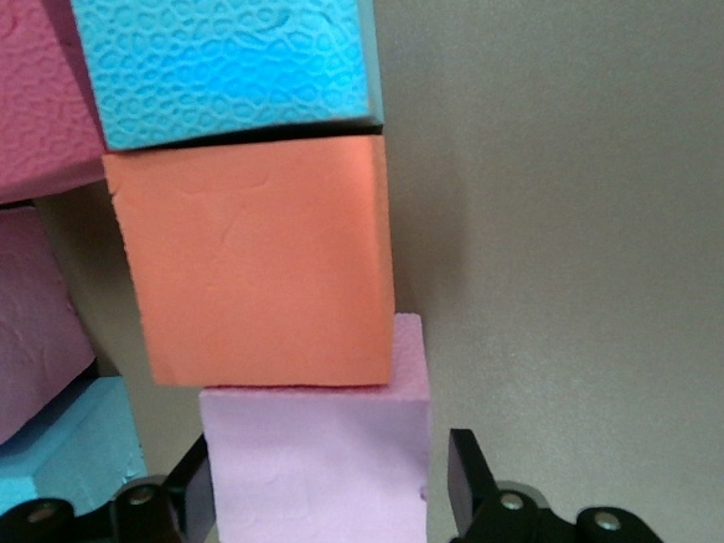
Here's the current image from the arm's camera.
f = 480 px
**i need the depth for the surface at column 432, row 89**
6.0 in

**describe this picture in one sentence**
Orange, blue, pink and purple foam blocks sit close together on a plain grey surface, with two black gripper fingers on either side of a pale purple block at the bottom.

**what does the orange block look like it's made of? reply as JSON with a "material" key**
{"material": "foam"}

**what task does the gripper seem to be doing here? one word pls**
Grasping

**I'd like the distance from the camera to the pale pink block at pixel column 311, row 498.**
5.1 in

**Give me the range from the camera to the light blue block at pixel column 226, row 58.**
3.9 in

**Which object lies further away from the lens, the orange block at pixel column 263, row 270 or the surface at column 582, row 246?**
The surface at column 582, row 246

